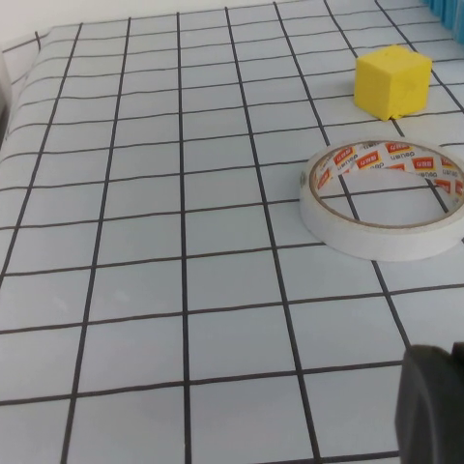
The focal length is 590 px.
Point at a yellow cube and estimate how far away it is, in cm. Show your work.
Pixel: (391, 76)
Edge pixels: (387, 119), (396, 45)
Span in pixels = sqrt((396 - 387)**2 + (119 - 45)**2) = 75 px
Actual span ~ 5.4 cm
Depth = focal length * actual span / span in pixels = 590 * 5.4 / 75 = 42.5 cm
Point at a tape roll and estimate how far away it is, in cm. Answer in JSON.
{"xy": [360, 239], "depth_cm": 30.1}
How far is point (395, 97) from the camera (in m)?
0.399
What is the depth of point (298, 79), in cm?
47.4
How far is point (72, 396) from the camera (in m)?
0.254
